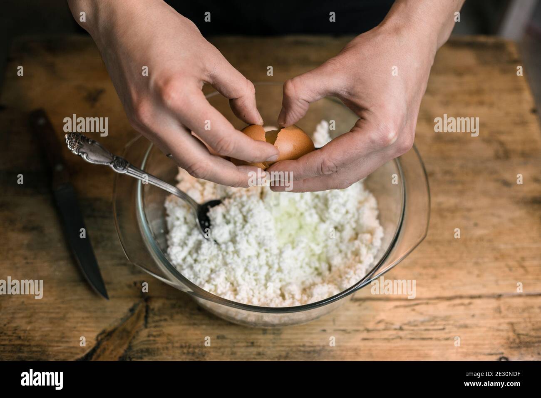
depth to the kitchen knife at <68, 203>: 61.8 cm
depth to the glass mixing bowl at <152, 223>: 58.2 cm
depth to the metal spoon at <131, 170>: 54.8 cm
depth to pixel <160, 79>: 44.5 cm
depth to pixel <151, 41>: 45.6 cm
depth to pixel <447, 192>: 64.9 cm
